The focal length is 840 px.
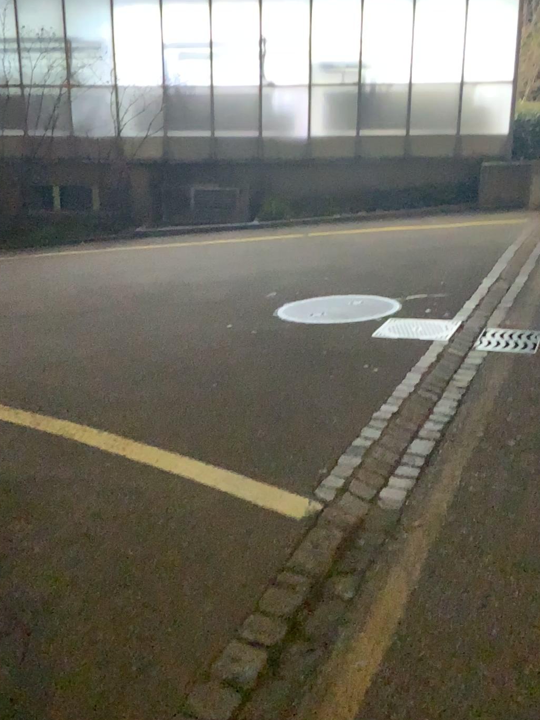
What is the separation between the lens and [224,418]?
13.8 ft

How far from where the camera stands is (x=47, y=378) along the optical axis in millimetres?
4858

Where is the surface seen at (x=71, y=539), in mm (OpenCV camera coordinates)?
(-700, 634, 2972)

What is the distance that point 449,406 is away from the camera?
434cm

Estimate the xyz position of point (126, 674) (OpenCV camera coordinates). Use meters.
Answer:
(-0.39, 0.85, 2.31)

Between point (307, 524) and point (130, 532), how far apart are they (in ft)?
2.12

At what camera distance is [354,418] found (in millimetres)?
4155

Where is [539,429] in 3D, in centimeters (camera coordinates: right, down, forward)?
(127, 33, 403)

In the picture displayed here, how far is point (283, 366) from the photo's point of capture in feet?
16.2

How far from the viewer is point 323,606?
2.65 meters

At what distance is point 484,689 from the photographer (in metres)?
2.27

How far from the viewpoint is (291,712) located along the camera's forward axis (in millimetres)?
2203

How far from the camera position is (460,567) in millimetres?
2854

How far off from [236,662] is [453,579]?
0.81 m
